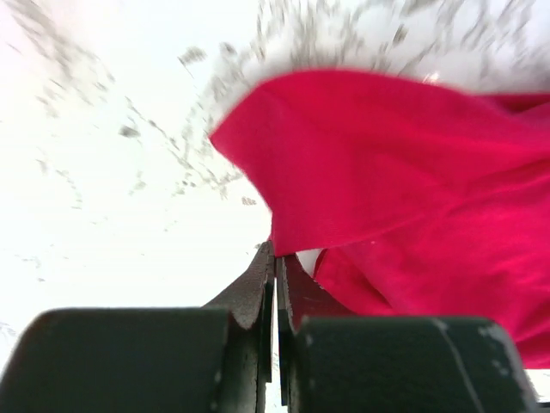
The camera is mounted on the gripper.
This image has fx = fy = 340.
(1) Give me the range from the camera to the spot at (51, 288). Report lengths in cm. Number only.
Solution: 27.1
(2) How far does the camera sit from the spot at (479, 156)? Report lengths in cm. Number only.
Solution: 18.4
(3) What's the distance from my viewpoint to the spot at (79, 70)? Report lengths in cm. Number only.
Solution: 20.0
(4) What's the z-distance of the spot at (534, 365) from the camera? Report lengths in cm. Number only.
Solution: 22.2
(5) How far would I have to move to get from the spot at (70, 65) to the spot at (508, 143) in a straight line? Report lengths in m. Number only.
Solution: 0.253
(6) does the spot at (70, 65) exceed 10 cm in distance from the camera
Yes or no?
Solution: Yes
